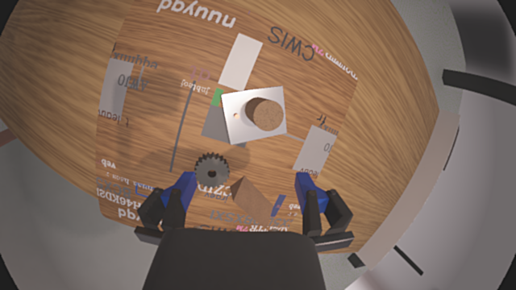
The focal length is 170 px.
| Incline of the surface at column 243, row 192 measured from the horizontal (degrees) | 53 deg |
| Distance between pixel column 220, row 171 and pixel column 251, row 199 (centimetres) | 7.5 cm |
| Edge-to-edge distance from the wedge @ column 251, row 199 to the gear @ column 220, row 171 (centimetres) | 2.0 cm |
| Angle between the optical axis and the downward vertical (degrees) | 25 deg |
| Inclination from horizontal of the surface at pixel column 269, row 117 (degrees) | 0 deg |
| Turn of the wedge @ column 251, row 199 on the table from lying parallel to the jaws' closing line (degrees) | 55 deg |
